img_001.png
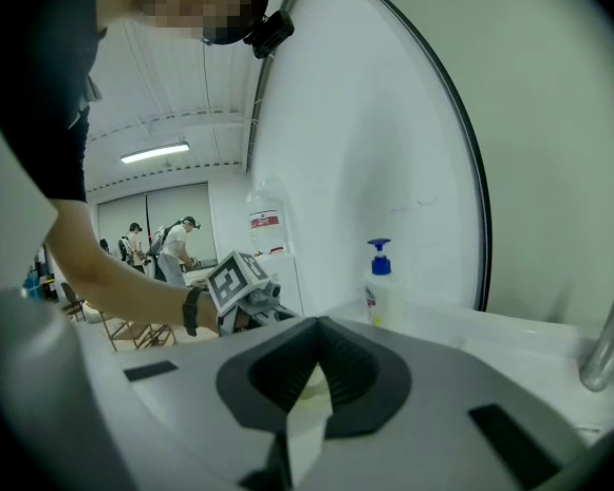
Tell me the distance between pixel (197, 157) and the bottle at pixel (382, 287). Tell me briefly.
About 460.3 centimeters, straight-line.
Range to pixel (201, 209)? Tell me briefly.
392.0 centimeters from the camera.
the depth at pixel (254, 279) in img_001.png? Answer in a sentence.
That's 20.4 centimeters.
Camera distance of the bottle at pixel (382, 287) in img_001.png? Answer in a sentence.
It's about 21.3 centimeters away.
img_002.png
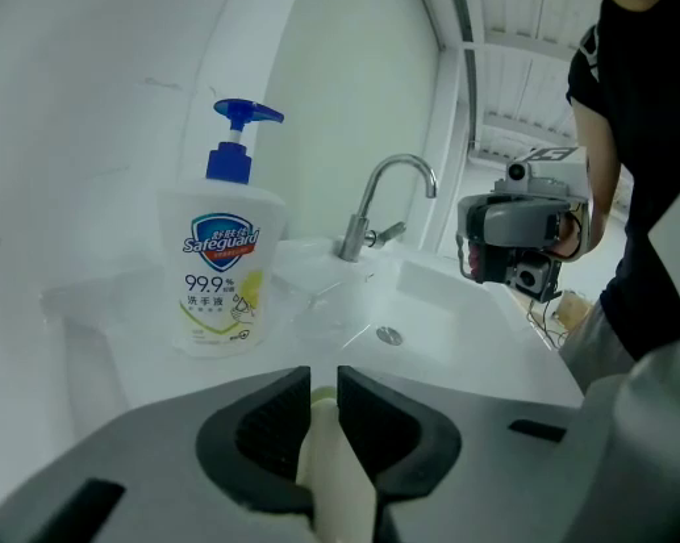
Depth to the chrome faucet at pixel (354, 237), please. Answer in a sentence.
It's 45.6 centimeters away.
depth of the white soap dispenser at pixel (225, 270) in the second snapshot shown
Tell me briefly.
About 12.1 centimeters from the camera.
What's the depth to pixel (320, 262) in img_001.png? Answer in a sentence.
The depth is 75.6 centimeters.
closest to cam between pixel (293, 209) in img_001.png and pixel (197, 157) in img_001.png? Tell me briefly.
Closer: pixel (293, 209) in img_001.png
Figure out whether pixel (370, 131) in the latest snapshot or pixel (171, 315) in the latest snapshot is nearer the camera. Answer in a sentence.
Pixel (171, 315) in the latest snapshot is closer.
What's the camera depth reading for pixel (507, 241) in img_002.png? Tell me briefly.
11.3 centimeters from the camera.
